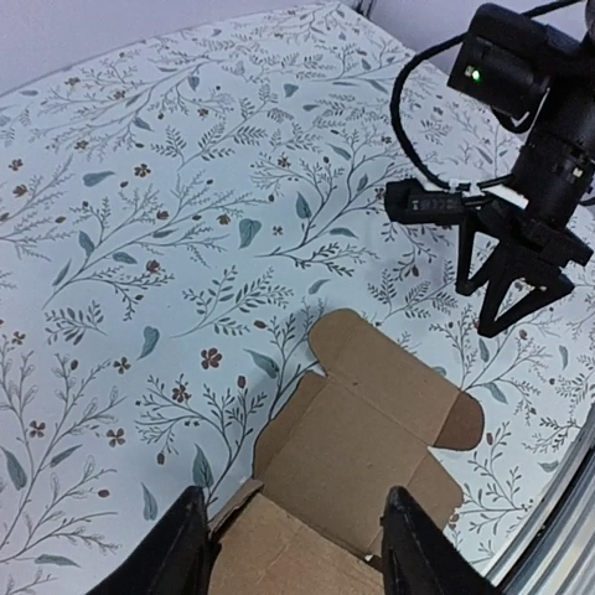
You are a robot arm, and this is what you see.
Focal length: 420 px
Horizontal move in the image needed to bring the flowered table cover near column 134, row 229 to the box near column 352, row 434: right.
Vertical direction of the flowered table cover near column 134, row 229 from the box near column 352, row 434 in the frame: up
